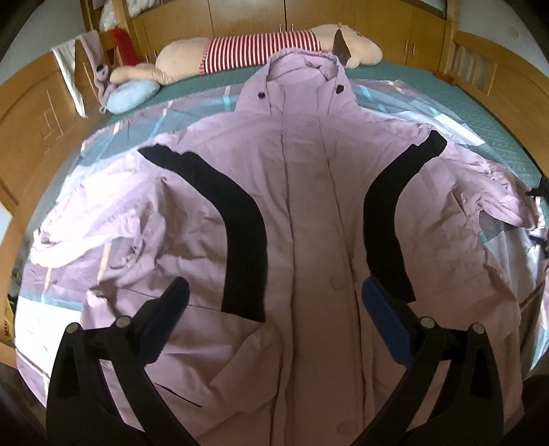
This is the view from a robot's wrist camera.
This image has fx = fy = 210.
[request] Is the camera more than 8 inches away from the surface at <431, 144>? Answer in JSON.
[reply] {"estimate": true}
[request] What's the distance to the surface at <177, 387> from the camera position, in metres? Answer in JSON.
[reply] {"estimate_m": 0.120}
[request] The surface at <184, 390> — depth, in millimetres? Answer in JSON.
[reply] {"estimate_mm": 118}
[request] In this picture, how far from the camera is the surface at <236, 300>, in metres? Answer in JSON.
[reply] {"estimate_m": 0.191}
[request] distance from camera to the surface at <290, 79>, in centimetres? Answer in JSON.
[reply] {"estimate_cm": 47.7}
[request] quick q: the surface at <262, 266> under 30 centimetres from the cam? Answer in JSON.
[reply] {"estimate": true}
